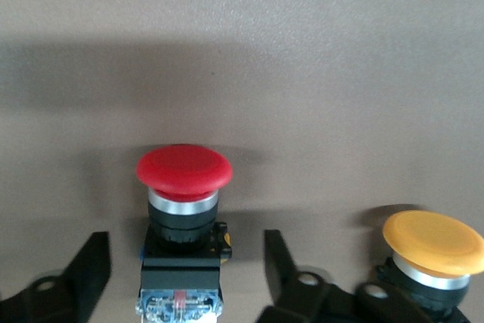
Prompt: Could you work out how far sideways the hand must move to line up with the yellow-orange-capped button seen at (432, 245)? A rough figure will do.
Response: Right 10 cm.

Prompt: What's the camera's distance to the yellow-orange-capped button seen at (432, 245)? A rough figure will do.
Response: Roughly 14 cm.

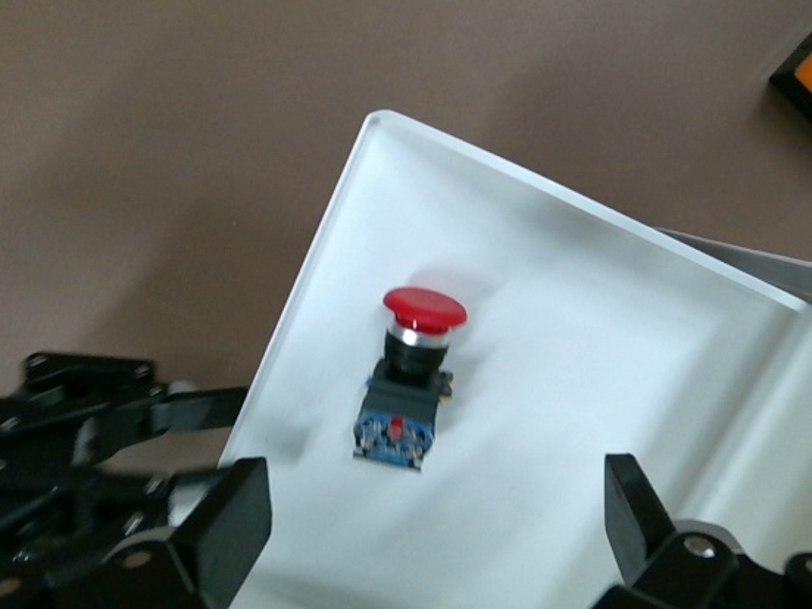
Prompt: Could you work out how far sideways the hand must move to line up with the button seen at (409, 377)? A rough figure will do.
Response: Left 2 cm.

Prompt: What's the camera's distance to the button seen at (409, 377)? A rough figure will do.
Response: Roughly 26 cm.

